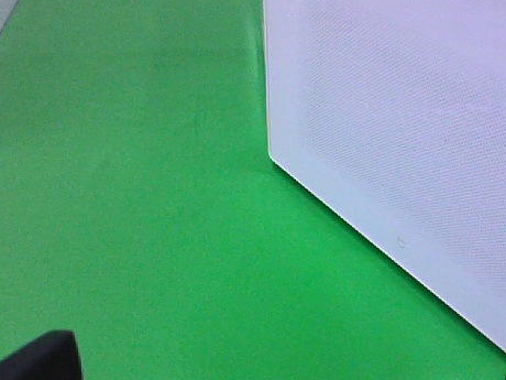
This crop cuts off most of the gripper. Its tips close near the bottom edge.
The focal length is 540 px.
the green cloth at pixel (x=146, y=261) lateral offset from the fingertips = 13 centimeters left
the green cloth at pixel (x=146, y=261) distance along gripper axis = 33 centimeters
